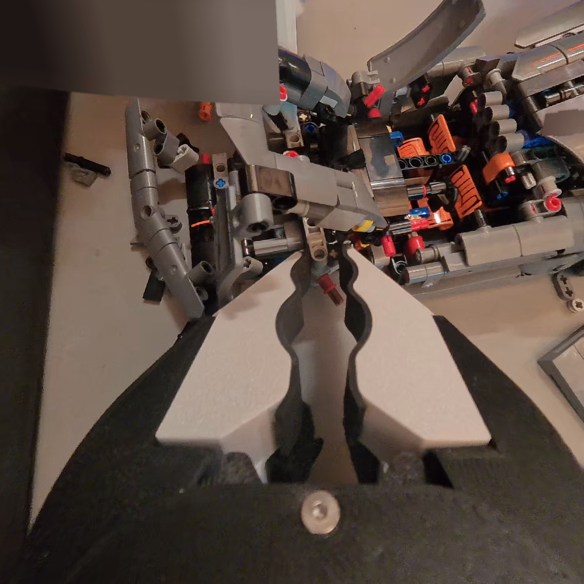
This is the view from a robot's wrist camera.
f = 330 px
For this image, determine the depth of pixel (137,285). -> 17.5 cm
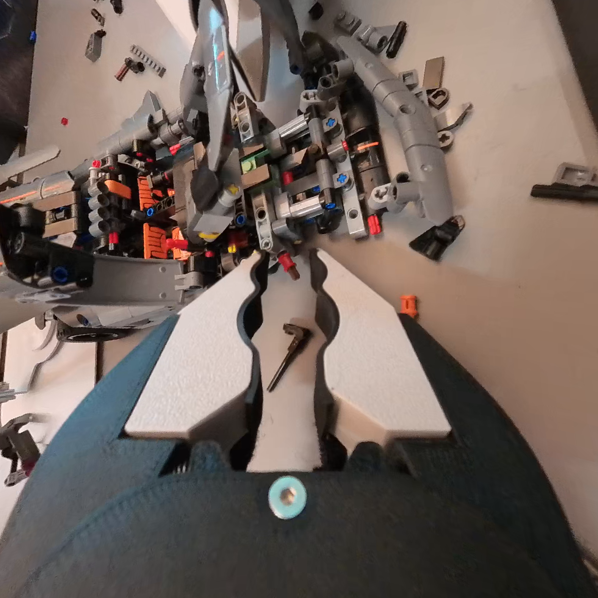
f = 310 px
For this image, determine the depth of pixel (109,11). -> 30.5 cm
